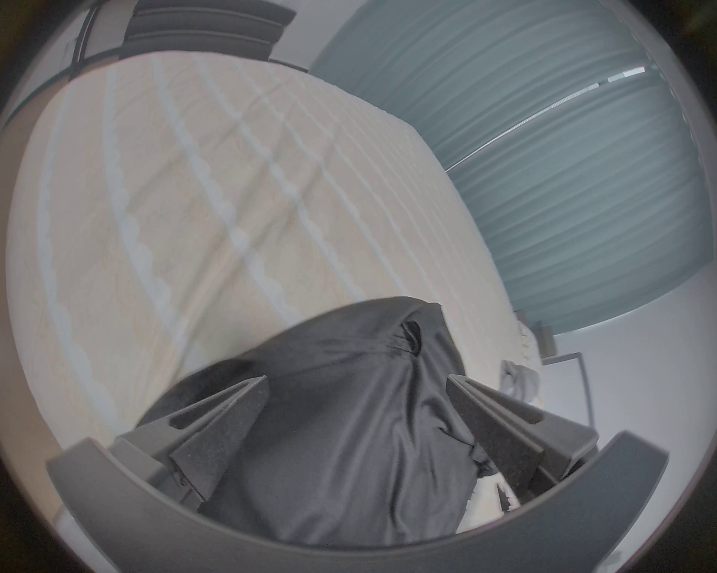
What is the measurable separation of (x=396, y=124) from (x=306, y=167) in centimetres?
75.1

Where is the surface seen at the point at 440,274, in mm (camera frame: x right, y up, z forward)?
(164, 24, 371)

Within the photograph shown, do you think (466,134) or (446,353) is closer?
(446,353)

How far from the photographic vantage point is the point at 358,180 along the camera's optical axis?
0.283 metres

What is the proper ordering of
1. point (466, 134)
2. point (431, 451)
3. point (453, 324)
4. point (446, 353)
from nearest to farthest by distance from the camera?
point (431, 451)
point (446, 353)
point (453, 324)
point (466, 134)

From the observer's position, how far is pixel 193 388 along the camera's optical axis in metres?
0.085

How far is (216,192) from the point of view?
0.439ft

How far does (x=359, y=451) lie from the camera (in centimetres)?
13.9

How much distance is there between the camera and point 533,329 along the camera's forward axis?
1.347m

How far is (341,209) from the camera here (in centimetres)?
23.4

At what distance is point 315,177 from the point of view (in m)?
0.220

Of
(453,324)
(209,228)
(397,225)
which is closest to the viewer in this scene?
(209,228)

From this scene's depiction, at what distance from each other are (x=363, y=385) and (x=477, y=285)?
0.548m

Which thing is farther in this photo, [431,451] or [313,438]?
[431,451]

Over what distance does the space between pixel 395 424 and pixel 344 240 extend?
0.699 ft

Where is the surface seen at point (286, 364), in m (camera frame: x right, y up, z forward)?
(-0.053, -0.058, 0.133)

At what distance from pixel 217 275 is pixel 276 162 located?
5.77 inches

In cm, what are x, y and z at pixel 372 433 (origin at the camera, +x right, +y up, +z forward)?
(1.3, -13.7, 15.4)

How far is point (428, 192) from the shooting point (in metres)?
0.527

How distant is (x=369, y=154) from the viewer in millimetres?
346

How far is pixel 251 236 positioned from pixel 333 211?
107 millimetres

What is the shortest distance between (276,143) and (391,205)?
208 millimetres

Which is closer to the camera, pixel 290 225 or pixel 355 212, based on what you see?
pixel 290 225
